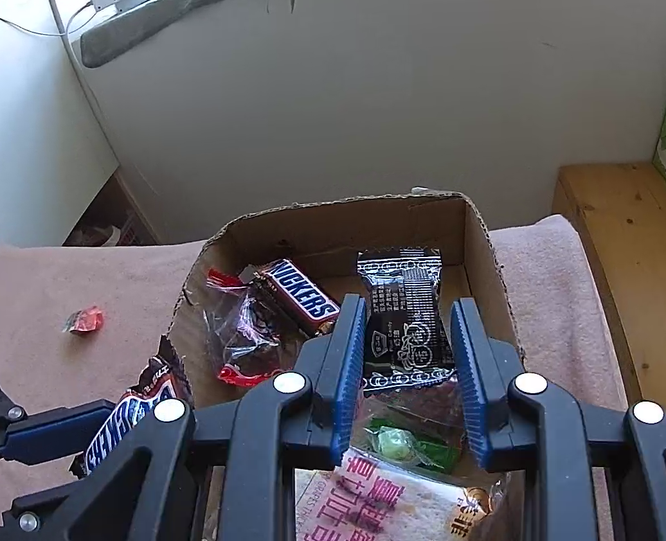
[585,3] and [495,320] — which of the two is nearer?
[495,320]

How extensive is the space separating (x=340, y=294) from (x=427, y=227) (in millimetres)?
75

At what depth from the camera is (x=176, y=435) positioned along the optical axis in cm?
6.9

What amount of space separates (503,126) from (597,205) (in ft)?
0.731

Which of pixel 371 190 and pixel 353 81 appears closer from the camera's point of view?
pixel 353 81

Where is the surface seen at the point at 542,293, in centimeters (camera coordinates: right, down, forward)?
(13.4, 1.8, 23.1)

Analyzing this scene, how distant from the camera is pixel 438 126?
636 mm

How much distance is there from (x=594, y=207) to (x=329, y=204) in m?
0.562

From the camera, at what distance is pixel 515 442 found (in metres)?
0.067

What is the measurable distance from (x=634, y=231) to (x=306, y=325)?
0.587 m

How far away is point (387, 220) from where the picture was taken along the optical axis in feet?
0.803

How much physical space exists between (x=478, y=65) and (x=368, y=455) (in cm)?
59.2

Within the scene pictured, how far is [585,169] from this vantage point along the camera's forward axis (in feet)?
2.081

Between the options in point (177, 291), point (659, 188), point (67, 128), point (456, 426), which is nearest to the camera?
point (456, 426)

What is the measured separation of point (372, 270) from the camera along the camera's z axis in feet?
0.427

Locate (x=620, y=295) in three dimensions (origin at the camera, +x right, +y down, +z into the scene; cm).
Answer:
(40.6, 5.2, 46.1)

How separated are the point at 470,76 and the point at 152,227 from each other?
0.853m

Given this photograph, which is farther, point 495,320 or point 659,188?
point 659,188

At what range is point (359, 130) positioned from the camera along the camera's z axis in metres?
0.668

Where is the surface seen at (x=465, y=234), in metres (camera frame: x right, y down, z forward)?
(0.082, -0.022, 0.238)

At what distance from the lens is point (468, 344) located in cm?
9.5

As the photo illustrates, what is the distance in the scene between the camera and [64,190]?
0.686 metres

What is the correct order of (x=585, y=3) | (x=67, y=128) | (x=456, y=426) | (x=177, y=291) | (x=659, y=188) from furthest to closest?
(x=67, y=128), (x=659, y=188), (x=585, y=3), (x=177, y=291), (x=456, y=426)
